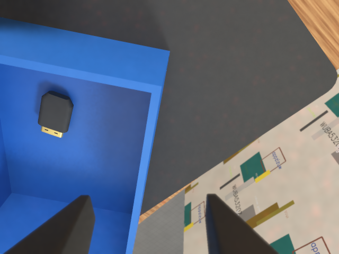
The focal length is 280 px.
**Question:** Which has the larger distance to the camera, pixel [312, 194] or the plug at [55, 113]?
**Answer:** Pixel [312, 194].

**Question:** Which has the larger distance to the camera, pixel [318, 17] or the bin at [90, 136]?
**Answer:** The bin at [90, 136].

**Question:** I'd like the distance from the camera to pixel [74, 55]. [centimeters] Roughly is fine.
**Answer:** ~17 cm.

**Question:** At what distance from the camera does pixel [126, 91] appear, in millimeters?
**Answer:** ~234 mm.

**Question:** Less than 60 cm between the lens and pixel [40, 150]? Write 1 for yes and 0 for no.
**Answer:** 1

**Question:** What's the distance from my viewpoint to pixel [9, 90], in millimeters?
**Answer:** ~241 mm.

